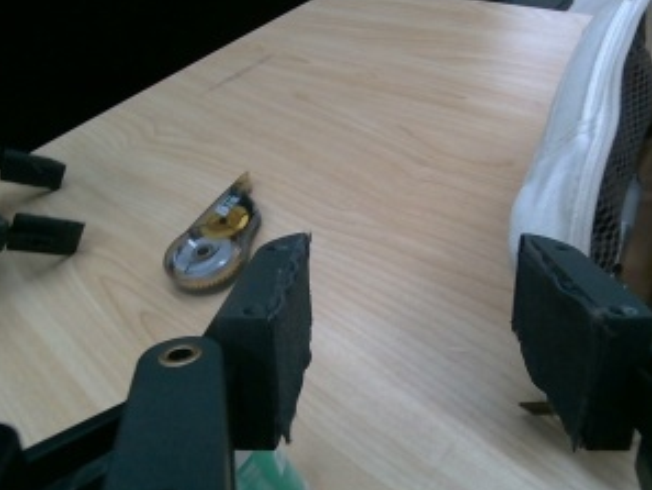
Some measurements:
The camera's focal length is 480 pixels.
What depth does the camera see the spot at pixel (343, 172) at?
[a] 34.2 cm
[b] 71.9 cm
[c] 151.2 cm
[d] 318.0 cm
[a] 34.2 cm
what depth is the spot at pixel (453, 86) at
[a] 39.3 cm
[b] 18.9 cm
[a] 39.3 cm
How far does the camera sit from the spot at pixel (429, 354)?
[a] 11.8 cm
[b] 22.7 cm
[b] 22.7 cm
